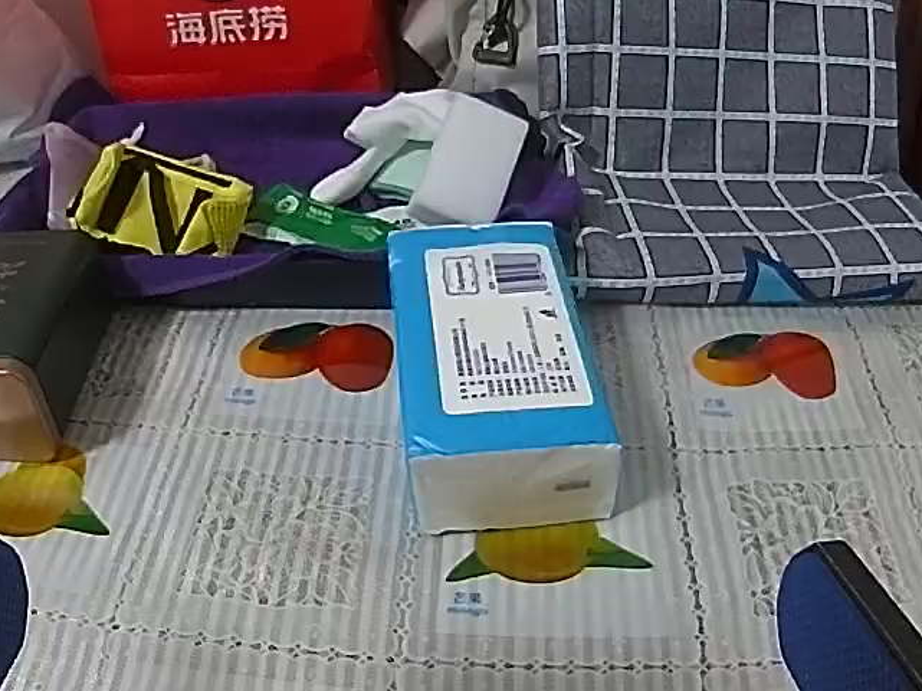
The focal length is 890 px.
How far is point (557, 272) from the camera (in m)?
0.437
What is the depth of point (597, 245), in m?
0.504
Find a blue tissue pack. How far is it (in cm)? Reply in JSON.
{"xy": [509, 436], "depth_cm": 35.4}
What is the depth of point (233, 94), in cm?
67.5
